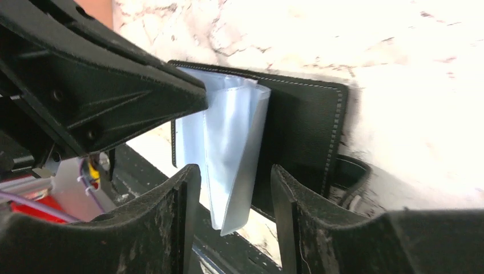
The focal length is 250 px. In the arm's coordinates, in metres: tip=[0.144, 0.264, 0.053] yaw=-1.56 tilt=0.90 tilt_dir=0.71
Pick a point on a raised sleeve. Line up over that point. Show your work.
Raised sleeve: pixel (231, 143)
Where the gripper would land: (248, 164)
Error right in the image ≈ -0.009 m
Error up in the image ≈ 0.014 m
Image right, in the arm's axes = (cos(yaw), sin(yaw)) = (cos(-1.56), sin(-1.56)) = (0.011, -1.000)
Image up, in the arm's axes = (-sin(yaw), cos(yaw)) = (1.000, 0.011)
Move = error right × image right + error up × image up = -0.009 × (0.011, -1.000) + 0.014 × (1.000, 0.011) = (0.014, 0.009) m
New position = tip + move = (0.144, 0.264) + (0.014, 0.009) = (0.158, 0.273) m
Distance to move = √(0.014² + 0.009²) = 0.017 m
Lined up before the move (within 0.02 m)? 0.017 < 0.02, so yes
